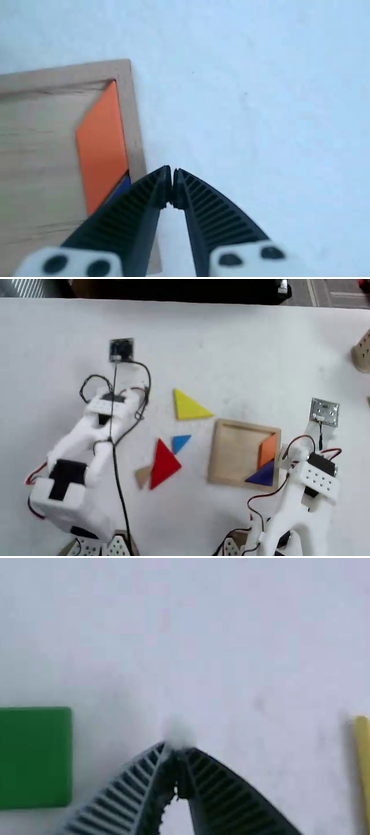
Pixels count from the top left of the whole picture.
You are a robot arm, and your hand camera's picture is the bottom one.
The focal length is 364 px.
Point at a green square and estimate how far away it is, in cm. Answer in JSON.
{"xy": [17, 757], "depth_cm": 12.8}
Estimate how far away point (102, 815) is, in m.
0.090
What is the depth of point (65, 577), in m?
0.155
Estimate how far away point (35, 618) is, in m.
0.149
